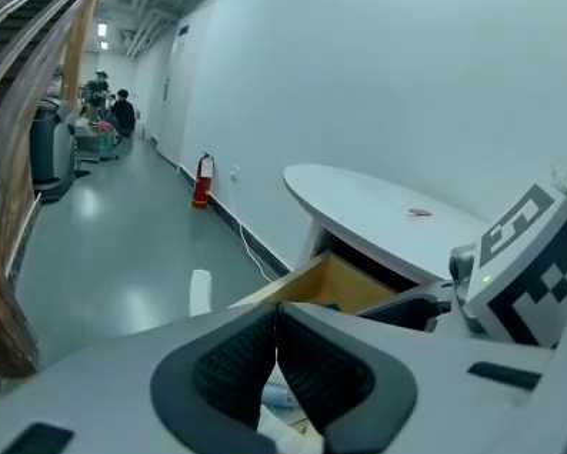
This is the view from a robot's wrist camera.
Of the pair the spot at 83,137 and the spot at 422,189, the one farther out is the spot at 83,137.
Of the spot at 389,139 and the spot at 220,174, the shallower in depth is the spot at 389,139.
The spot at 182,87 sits 2.24 m from the camera.
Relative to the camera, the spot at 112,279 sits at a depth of 0.94 m.
